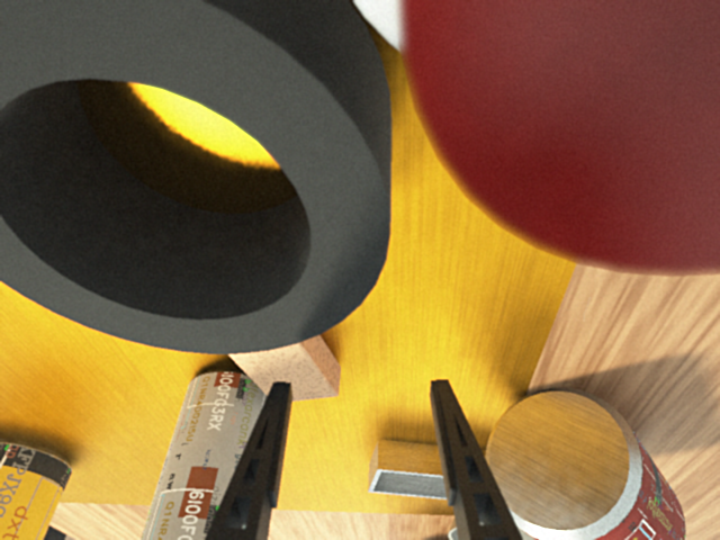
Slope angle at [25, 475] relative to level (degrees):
90
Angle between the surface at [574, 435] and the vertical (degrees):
0
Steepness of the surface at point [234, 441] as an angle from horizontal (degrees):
90
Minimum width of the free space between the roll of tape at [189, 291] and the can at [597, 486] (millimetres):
151
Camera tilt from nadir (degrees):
48
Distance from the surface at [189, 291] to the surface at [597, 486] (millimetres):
193
